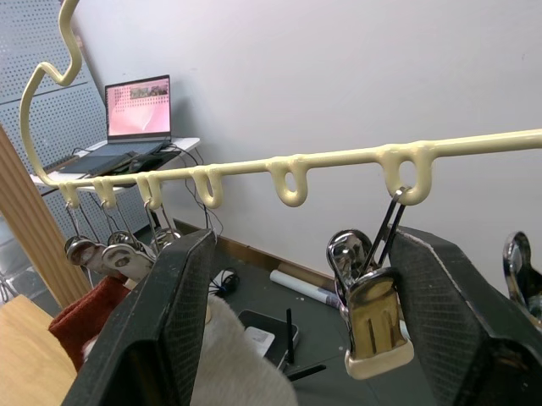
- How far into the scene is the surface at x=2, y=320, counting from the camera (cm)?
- 47.6 centimetres
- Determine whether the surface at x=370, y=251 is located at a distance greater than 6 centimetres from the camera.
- yes
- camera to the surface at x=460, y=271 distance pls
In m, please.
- 0.070 metres
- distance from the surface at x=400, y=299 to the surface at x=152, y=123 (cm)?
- 123.0 centimetres
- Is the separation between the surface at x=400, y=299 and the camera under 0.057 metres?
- no
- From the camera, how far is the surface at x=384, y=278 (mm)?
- 91 millimetres
